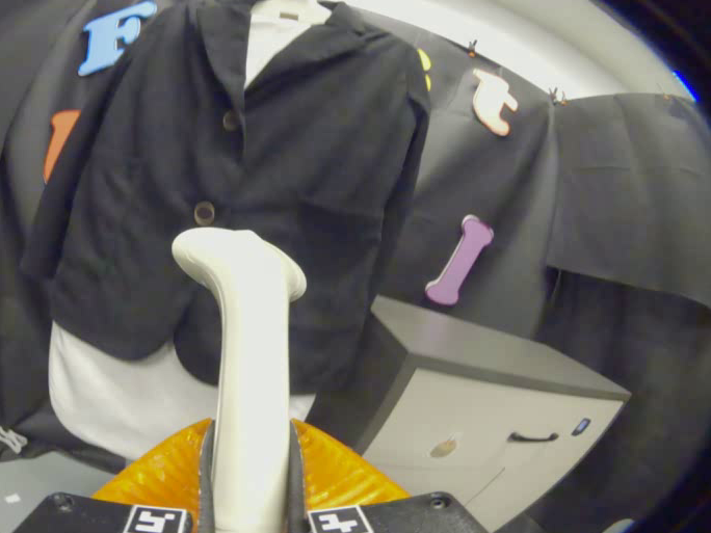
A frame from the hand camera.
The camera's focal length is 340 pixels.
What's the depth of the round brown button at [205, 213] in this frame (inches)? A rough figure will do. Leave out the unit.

12

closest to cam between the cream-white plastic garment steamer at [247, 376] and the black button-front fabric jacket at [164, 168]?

cream-white plastic garment steamer

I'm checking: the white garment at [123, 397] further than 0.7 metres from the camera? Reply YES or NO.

NO

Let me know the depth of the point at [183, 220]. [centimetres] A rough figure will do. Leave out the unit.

30

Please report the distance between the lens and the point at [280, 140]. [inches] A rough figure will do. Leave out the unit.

13

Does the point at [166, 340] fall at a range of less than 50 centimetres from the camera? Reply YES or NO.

YES

